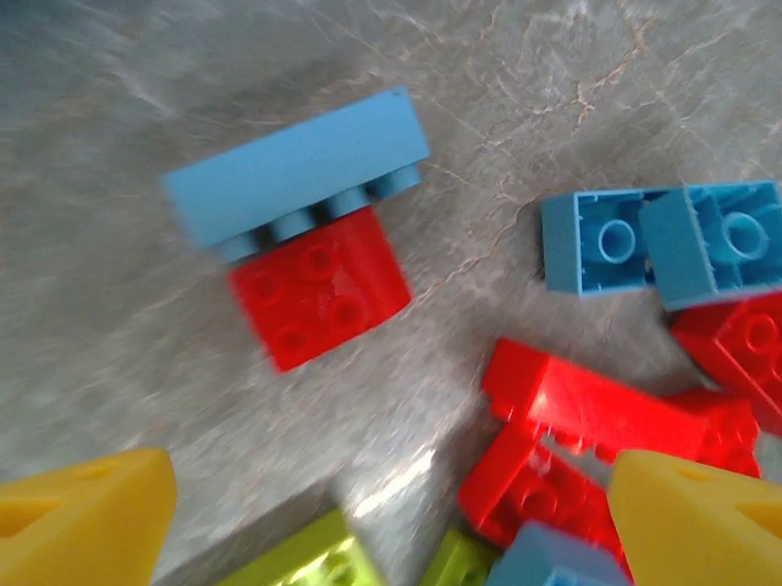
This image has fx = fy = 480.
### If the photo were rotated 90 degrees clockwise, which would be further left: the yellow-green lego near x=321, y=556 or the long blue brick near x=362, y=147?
the yellow-green lego

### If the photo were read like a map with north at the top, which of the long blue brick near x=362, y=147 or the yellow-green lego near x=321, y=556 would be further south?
the yellow-green lego

